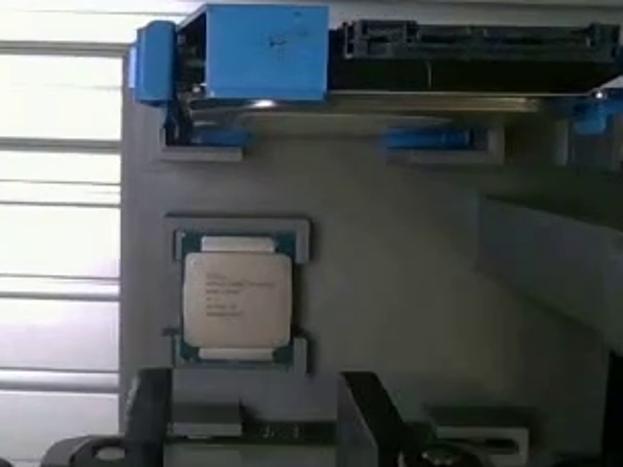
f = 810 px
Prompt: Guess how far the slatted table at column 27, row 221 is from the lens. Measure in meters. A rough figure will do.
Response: 0.32

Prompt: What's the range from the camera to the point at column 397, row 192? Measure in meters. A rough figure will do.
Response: 0.33

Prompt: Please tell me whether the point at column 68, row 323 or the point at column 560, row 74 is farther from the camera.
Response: point at column 68, row 323

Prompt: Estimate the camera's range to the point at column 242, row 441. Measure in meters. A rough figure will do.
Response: 0.32

